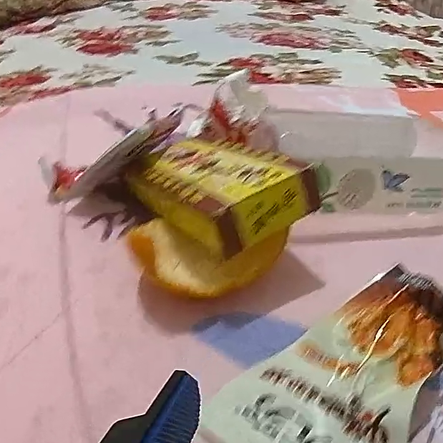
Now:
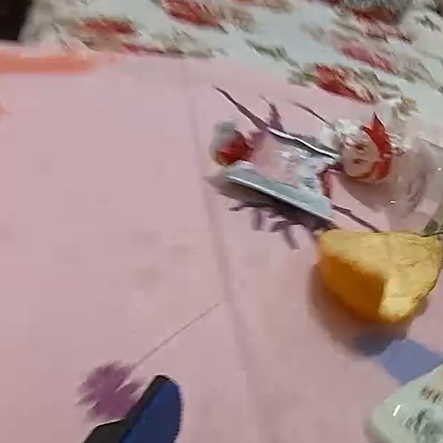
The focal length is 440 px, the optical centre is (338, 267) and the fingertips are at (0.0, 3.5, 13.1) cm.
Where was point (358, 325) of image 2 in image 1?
[196, 314]
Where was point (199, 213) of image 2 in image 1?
[50, 238]
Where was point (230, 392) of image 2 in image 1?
[60, 403]
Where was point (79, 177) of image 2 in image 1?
out of view
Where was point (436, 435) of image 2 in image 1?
[279, 422]
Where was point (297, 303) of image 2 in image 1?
[131, 304]
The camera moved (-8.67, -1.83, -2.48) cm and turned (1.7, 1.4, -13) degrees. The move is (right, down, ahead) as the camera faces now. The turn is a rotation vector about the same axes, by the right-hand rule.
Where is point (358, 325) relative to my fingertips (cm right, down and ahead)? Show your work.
Match in image 1: (196, 314)
Lens distortion: small
Corrected for the turn = (196, 314) rotated by (-1.7, -1.4, 13) degrees = (175, 293)
Parallax in x = 175 - 358 = -183 px
Pixels from centre = 175 - 338 = -163 px
Depth = (focal length * move right - pixels from centre * move ahead) / parallax = (440 * (-8.67) - (-163) * (-2.48)) / (-183) = (-3814.8 - 404.24) / (-183) = -4219.04 / (-183) = 23.1 cm
Right of the camera = (x - centre x) * depth / focal length = (358 - 338) * 23.1 / 440 = 1.1 cm
Down from the camera = (y - centre y) * depth / focal length = (325 - 267) * 23.1 / 440 = 3.0 cm
Offset = (right, down, depth) - fingertips = (1.1, 3.0, 23.1) - (0.0, 3.5, 13.1) = (1.1, -0.5, 10.0) cm
Between the fingers? no
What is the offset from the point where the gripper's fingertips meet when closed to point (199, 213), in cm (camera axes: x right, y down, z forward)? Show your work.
Match in image 1: (50, 238)
Lens distortion: too large to triangulate
Depth ≈ 23.8 cm
Right of the camera ≈ -7.8 cm
Down from the camera ≈ -3.1 cm
Offset = (right, down, depth) - fingertips = (-7.8, -3.1, 23.8) - (0.0, 3.5, 13.1) = (-7.8, -6.6, 10.7) cm
Between the fingers? no
